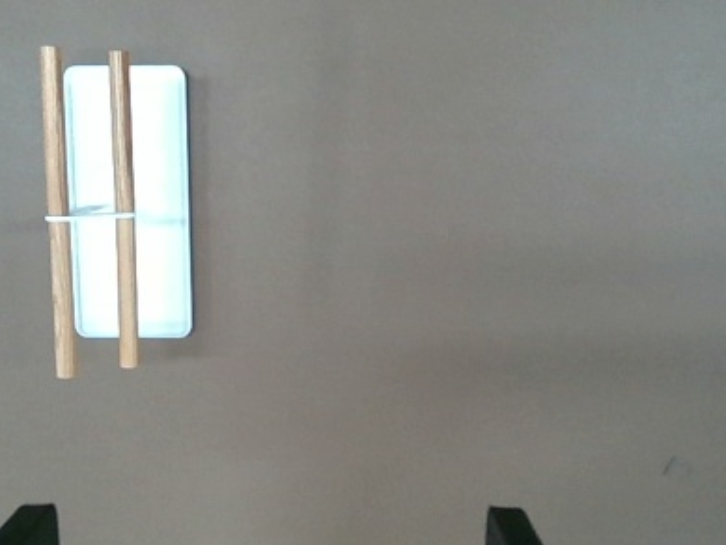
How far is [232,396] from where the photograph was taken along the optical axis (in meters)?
0.66

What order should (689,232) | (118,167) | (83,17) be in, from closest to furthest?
(118,167), (83,17), (689,232)

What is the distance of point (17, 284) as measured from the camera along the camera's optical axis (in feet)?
2.10

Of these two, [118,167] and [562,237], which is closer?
[118,167]

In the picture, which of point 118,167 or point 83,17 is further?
point 83,17

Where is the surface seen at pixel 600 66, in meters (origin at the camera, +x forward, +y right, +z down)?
(0.640, 0.205, -0.179)

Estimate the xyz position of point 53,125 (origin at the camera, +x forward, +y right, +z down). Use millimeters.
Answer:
(494, -218, -103)

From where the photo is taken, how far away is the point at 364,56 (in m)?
0.63

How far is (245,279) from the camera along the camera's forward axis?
650mm

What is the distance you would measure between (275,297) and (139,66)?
236 millimetres

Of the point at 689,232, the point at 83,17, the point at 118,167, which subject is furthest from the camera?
the point at 689,232

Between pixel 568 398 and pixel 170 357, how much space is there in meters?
0.37

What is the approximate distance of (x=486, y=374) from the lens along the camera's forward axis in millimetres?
672

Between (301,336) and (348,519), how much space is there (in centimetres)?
18.3

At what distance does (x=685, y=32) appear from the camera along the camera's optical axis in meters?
0.64

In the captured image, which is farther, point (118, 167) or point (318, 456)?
point (318, 456)

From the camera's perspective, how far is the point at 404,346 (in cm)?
66.5

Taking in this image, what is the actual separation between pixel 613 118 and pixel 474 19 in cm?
14.9

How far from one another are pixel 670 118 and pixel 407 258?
0.26m

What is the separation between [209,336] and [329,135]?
0.21 meters

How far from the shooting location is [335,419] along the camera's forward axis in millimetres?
671

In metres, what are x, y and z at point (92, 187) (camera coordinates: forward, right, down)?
(0.629, -0.241, -0.075)

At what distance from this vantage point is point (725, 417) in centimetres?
68.7
